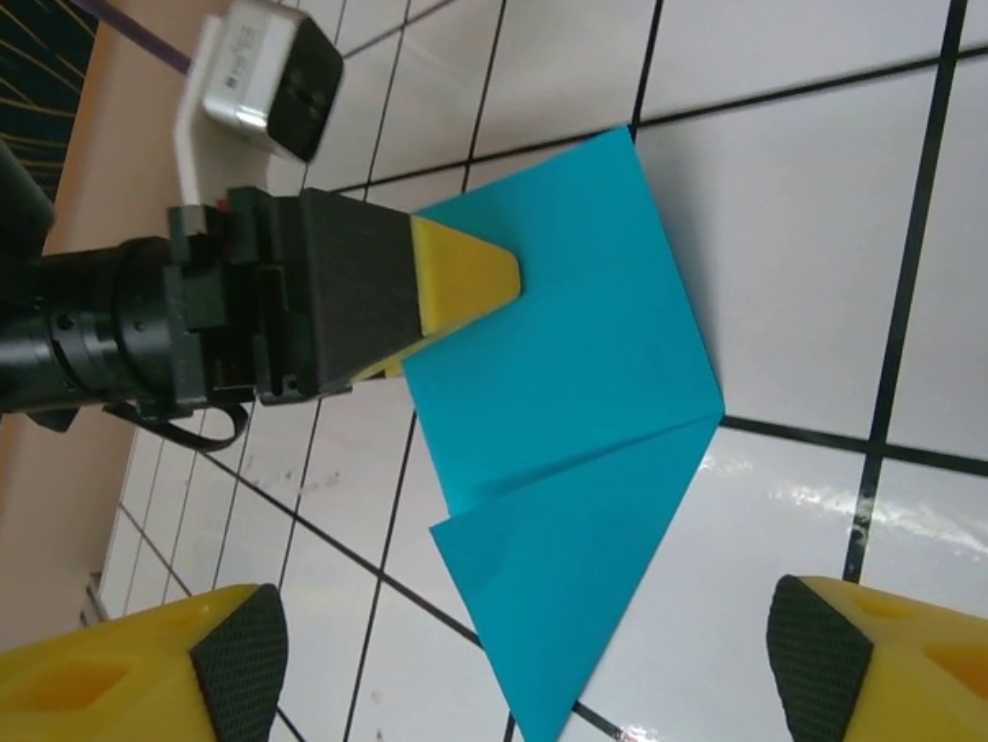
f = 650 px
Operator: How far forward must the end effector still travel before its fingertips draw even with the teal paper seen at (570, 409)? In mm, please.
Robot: For the fingertips to be even with the teal paper seen at (570, 409), the arm must advance 114 mm.
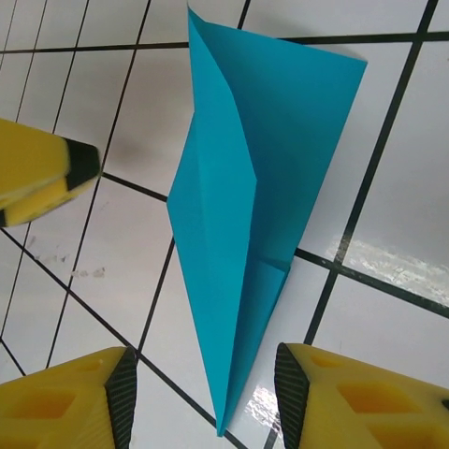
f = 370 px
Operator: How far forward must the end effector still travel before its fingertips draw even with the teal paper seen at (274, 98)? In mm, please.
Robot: For the fingertips to be even with the teal paper seen at (274, 98), the arm must advance 114 mm.
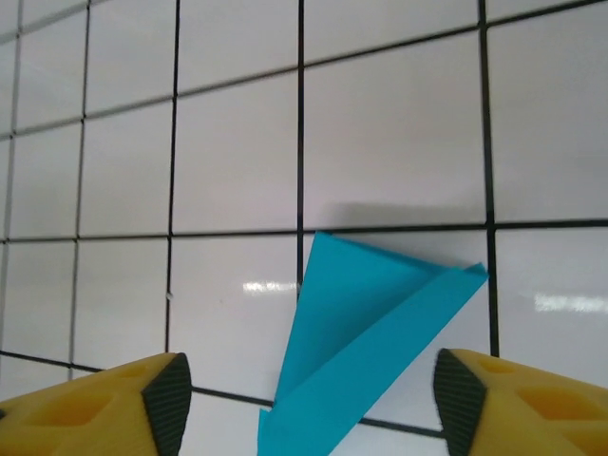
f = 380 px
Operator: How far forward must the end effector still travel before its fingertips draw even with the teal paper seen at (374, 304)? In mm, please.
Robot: For the fingertips to be even with the teal paper seen at (374, 304), the arm must advance 81 mm.
